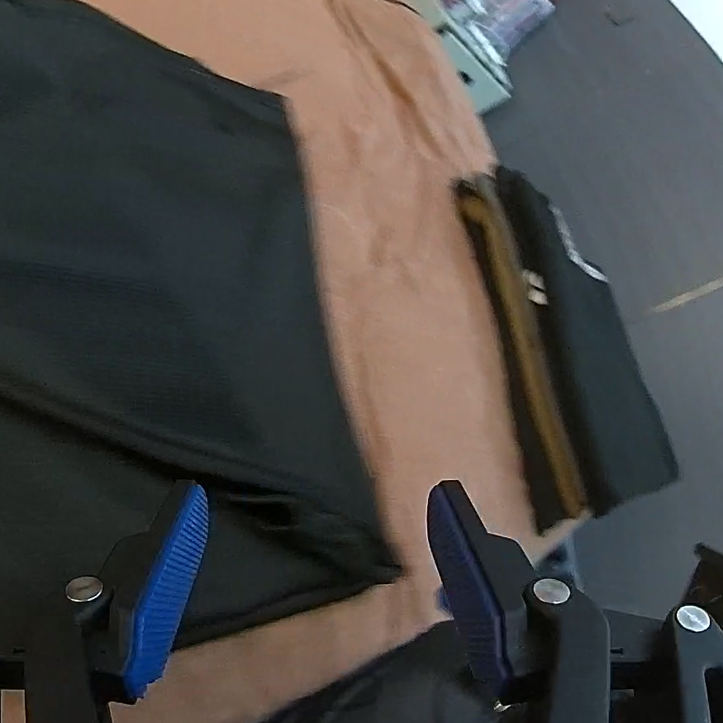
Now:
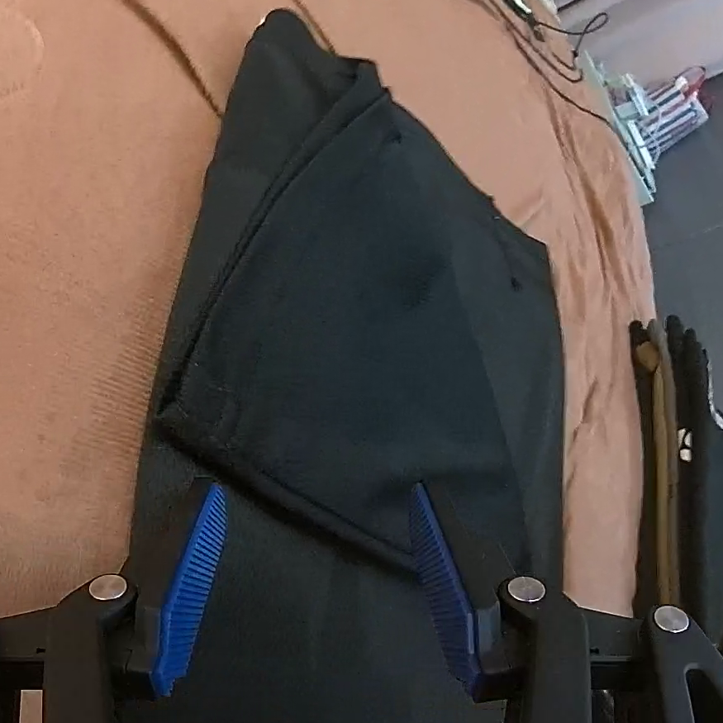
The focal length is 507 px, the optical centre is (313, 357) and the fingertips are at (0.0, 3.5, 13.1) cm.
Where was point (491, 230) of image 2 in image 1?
[184, 81]
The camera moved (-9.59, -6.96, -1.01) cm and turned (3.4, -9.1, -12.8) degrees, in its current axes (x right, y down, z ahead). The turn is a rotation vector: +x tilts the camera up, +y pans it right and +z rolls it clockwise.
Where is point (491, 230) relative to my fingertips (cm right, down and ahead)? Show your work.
Same point in image 1: (184, 81)
Lens distortion: too large to triangulate
Depth by eye ≈ 26.8 cm
Right of the camera ≈ 10.1 cm
Down from the camera ≈ -7.2 cm
Offset = (right, down, depth) - fingertips = (10.1, -7.2, 26.8) - (0.0, 3.5, 13.1) = (10.1, -10.7, 13.7) cm
Between the fingers? no
